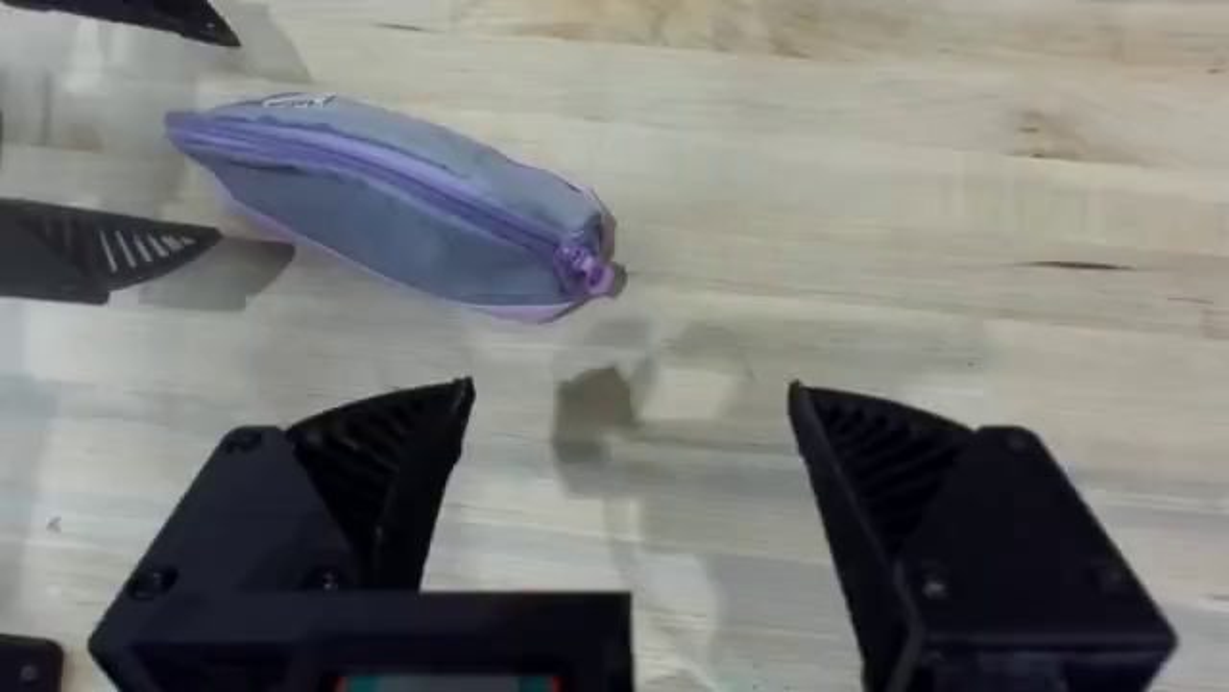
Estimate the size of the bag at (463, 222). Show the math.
True size ≈ 21.1 cm
Opposite edges: (200, 111), (614, 286)
Size in pixels = √((614 − 200)² + (286 − 111)²) = 449 px
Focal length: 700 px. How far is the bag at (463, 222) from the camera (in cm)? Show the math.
Depth = focal length × true size ÷ size in pixels = 700 × 21.1 ÷ 449 = 32.9 cm
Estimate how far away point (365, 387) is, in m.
0.41
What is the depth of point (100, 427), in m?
0.41
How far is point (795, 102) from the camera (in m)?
0.40
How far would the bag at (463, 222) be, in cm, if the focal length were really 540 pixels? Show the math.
Depth = focal length × true size ÷ size in pixels = 540 × 21.1 ÷ 449 = 25.4 cm
